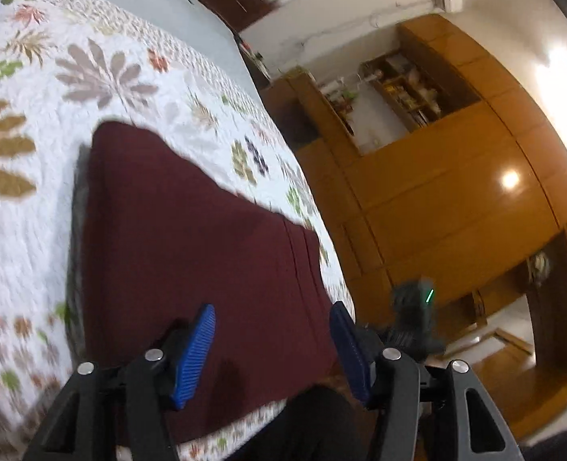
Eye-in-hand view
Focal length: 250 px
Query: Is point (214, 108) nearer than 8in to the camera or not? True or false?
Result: false
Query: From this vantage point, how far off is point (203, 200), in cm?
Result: 20.7cm
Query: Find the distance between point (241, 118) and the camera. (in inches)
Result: 21.2in
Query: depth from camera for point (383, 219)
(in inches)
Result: 59.3in
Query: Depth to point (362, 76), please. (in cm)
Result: 221.6cm
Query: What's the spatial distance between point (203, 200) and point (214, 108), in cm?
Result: 32.5cm
